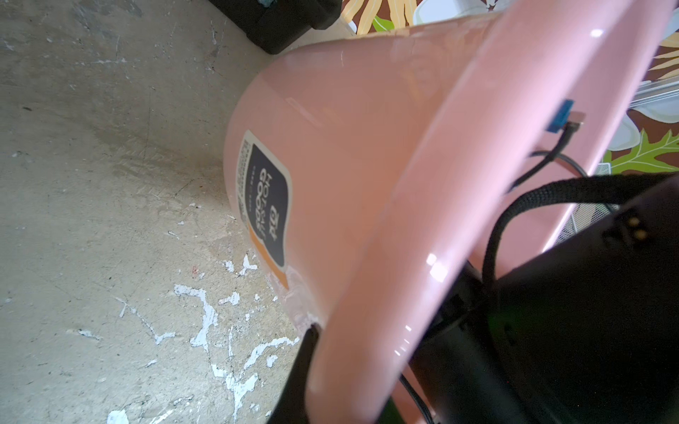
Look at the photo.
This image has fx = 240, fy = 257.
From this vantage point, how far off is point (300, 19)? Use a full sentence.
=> Seen from the camera, point (300, 19) lies at a depth of 26.6 cm.
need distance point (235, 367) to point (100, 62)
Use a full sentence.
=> Going straight from point (235, 367) to point (100, 62) covers 30.4 cm.
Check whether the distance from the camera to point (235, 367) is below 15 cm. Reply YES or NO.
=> NO.
